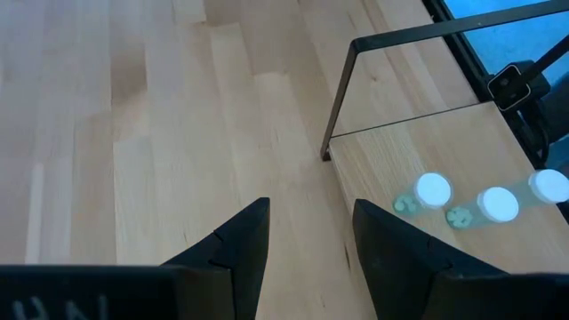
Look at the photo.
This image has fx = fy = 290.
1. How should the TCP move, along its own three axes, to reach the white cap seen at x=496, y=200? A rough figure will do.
It's 0.15 metres right, 0.05 metres down and 0.10 metres forward in the gripper's frame.
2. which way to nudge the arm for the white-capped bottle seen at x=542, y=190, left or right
From what I can see, right.
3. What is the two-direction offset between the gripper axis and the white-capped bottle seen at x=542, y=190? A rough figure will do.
It's 0.19 metres right and 0.04 metres down.
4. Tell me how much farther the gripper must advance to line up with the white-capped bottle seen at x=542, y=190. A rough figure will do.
Approximately 0.11 metres.
